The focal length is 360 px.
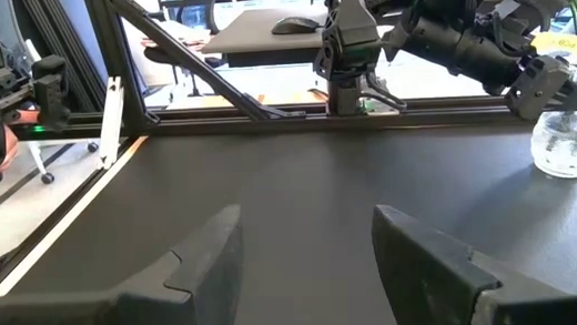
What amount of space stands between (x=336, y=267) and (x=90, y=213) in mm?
309

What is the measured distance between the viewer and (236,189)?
0.465 m

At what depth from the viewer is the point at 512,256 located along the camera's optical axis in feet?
1.101

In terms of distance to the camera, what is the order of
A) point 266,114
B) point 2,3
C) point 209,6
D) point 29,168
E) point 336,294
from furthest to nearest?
point 209,6 → point 29,168 → point 2,3 → point 266,114 → point 336,294

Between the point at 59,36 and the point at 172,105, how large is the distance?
2.389 meters

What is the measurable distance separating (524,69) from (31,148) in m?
2.679

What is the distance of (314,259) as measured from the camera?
1.151 feet

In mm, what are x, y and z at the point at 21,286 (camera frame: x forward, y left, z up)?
(343, 259, -121)

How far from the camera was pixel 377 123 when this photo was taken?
58.3cm

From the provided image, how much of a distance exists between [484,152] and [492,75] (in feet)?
0.499

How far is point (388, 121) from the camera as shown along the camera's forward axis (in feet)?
1.908

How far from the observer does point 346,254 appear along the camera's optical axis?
0.354 meters

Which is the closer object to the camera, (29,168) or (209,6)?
(29,168)

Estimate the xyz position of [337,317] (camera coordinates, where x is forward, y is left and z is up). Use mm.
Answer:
(294, -40, -126)

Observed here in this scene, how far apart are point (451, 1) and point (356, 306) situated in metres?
0.289

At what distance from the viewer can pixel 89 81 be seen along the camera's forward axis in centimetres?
262.7

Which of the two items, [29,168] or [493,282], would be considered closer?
[493,282]

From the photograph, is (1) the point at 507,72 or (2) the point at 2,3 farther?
(2) the point at 2,3

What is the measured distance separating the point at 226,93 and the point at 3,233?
70.08 inches

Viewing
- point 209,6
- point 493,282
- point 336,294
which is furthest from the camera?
point 209,6

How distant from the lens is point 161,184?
48.6cm

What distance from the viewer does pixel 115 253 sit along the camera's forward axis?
37.6cm

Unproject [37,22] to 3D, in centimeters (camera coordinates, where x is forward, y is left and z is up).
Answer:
(237.5, 170.0, 94.5)
